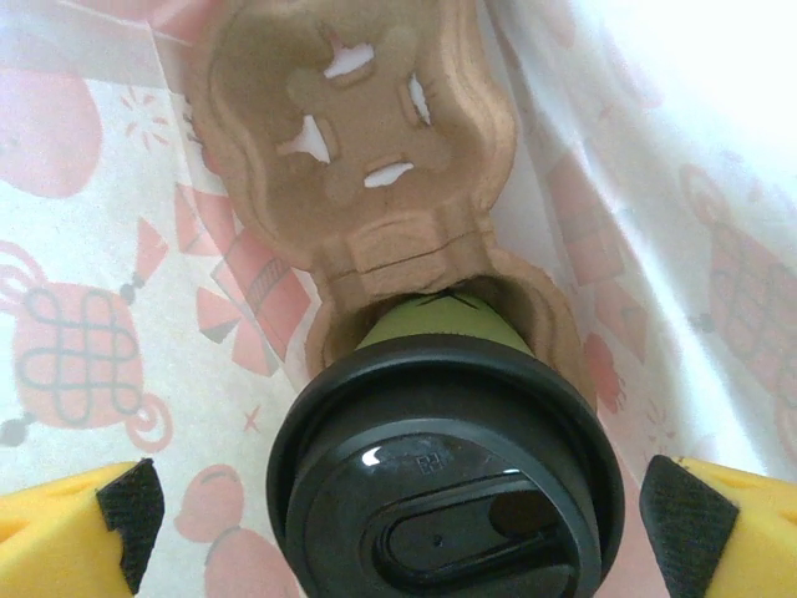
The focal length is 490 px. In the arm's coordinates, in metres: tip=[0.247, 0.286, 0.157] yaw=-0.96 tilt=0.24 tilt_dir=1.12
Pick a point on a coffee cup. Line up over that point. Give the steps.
Coffee cup: pixel (442, 479)
Spot straight below the gripper: (407, 449)
Offset right in the image ≈ 0.007 m
Offset up in the image ≈ -0.007 m
Image right, in the arm's axes = (cos(yaw), sin(yaw)) = (cos(-0.96), sin(-0.96)) = (0.574, -0.819)
Image up, in the arm's axes = (-sin(yaw), cos(yaw)) = (0.819, 0.574)
Move = offset right × image right + offset up × image up = 0.007 × (0.574, -0.819) + (-0.007) × (0.819, 0.574) = (-0.002, -0.010) m
Target = tip + move = (0.247, 0.286) + (-0.002, -0.010) = (0.245, 0.276) m
Distance to move = √((-0.002)² + (-0.010)²) = 0.010 m
Already lined up (within 0.02 m)? 0.010 < 0.02, so yes
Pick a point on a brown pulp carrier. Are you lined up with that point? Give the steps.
Brown pulp carrier: pixel (350, 138)
Spot straight below the gripper: (407, 449)
Offset right in the image ≈ -0.037 m
Offset up in the image ≈ 0.073 m
Image right, in the arm's axes = (cos(yaw), sin(yaw)) = (cos(-0.96), sin(-0.96)) = (0.574, -0.819)
Image up, in the arm's axes = (-sin(yaw), cos(yaw)) = (0.819, 0.574)
Move = offset right × image right + offset up × image up = -0.037 × (0.574, -0.819) + 0.073 × (0.819, 0.574) = (0.039, 0.072) m
Target = tip + move = (0.247, 0.286) + (0.039, 0.072) = (0.286, 0.358) m
Distance to move = √(0.039² + 0.072²) = 0.082 m
Lined up (within 0.02 m)? 0.082 ≥ 0.02, so no
